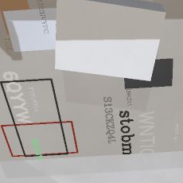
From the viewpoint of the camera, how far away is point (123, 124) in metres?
0.175

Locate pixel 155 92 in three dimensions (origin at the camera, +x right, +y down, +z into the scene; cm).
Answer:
(3.8, 0.1, 16.2)

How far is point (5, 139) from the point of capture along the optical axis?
18.8 cm

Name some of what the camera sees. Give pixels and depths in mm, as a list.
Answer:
- block (106,34): 129 mm
- book (95,114): 173 mm

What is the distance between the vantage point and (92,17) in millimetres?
125

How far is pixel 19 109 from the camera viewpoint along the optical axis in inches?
6.89

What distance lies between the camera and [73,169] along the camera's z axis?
0.229m

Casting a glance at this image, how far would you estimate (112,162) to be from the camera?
222 mm

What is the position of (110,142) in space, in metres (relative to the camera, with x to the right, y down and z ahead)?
(0.013, 0.034, 0.183)

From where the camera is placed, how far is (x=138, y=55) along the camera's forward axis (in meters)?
0.132

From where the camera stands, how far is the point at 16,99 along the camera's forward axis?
17.2 cm
